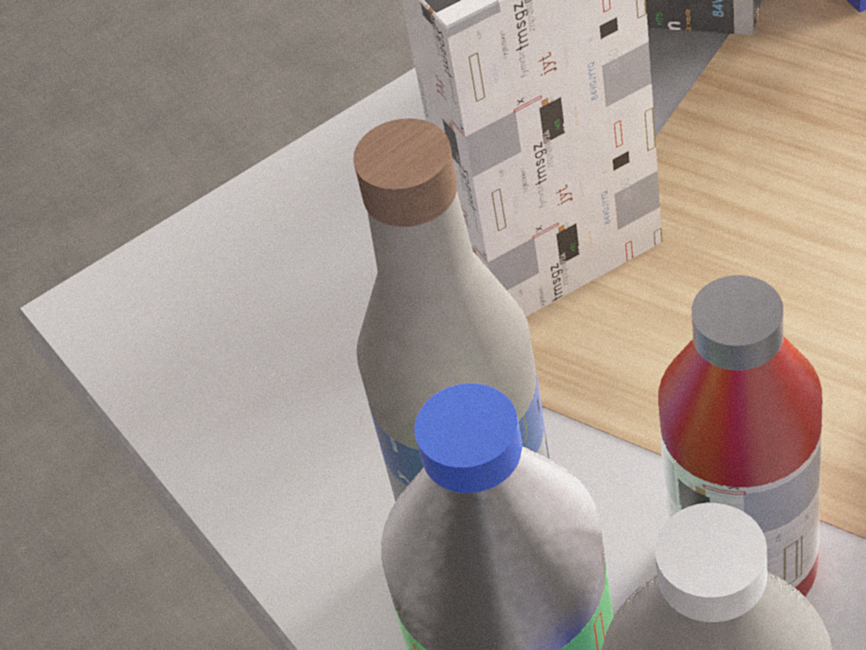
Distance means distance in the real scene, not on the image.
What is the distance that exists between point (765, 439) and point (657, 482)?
0.135 meters

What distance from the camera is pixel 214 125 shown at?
6.264 ft

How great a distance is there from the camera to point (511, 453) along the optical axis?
550mm

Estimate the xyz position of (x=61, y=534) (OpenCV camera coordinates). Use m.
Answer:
(-0.314, 0.177, 1.617)

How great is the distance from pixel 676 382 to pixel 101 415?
11.59 inches

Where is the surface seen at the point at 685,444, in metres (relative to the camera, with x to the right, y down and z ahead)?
(0.086, 0.041, 0.653)

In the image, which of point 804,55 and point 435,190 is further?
point 804,55

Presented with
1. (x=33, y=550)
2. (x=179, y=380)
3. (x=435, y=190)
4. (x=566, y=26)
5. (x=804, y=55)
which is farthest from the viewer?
(x=33, y=550)

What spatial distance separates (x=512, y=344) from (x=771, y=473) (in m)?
0.100

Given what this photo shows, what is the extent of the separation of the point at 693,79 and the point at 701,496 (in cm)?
30.5

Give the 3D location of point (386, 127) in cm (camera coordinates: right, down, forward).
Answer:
(-1.4, -6.1, 59.3)

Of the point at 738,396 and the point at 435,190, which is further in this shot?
the point at 738,396

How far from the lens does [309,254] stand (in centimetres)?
87.9

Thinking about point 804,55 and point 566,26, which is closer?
point 566,26

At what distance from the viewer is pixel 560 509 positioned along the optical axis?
0.580 meters

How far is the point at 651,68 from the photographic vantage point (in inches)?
36.41

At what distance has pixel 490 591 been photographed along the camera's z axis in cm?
57.2

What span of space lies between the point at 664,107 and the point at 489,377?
0.311 metres

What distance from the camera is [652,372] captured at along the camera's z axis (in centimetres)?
80.7

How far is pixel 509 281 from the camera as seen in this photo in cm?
81.3

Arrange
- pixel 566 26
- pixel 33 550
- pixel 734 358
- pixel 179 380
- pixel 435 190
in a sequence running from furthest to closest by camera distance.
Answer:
1. pixel 33 550
2. pixel 179 380
3. pixel 566 26
4. pixel 734 358
5. pixel 435 190

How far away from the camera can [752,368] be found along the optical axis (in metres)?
0.631

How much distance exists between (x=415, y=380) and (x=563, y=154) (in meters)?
0.180
